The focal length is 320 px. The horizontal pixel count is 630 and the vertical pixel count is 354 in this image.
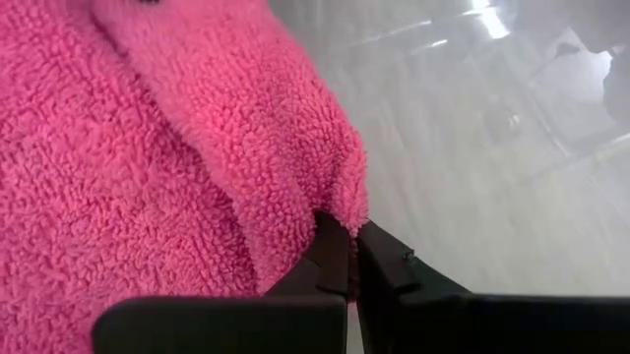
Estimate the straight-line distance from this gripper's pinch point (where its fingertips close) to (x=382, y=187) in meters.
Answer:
0.023

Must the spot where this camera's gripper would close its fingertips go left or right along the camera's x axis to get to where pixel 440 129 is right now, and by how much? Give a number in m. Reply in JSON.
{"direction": "right", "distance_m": 0.038}

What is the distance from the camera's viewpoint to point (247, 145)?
104mm

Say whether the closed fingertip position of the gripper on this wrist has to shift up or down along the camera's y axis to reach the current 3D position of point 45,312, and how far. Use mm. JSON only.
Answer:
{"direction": "down", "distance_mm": 25}

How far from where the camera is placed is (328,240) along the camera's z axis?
84 millimetres

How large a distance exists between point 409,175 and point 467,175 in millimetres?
23

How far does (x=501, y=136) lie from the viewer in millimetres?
126

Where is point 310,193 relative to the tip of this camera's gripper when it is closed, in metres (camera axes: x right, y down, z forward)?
(-0.012, -0.015, -0.004)

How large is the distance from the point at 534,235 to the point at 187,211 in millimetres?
128

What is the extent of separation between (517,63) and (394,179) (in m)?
0.075

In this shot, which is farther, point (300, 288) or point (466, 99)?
point (466, 99)

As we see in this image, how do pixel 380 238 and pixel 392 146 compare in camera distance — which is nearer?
pixel 380 238

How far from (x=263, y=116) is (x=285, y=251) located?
0.149ft

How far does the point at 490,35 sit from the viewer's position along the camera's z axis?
13.4cm

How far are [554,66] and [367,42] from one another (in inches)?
3.18

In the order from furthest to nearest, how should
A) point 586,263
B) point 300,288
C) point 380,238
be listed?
point 586,263 → point 380,238 → point 300,288

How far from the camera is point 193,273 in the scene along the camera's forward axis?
11.1 centimetres

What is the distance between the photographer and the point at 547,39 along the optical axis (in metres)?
0.136

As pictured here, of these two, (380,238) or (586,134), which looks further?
(586,134)

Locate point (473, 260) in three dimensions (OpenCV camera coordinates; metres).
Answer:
(0.057, 0.029, 0.116)

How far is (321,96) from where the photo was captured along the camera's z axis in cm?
11.0

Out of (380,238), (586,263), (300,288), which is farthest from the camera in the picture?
(586,263)

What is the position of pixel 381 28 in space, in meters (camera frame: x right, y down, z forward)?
(0.026, -0.063, 0.131)

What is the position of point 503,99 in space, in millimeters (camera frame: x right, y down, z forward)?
(76, -33, 129)

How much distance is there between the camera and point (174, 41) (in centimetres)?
11.1

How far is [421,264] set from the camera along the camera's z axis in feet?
0.233

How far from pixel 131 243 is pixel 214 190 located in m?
0.033
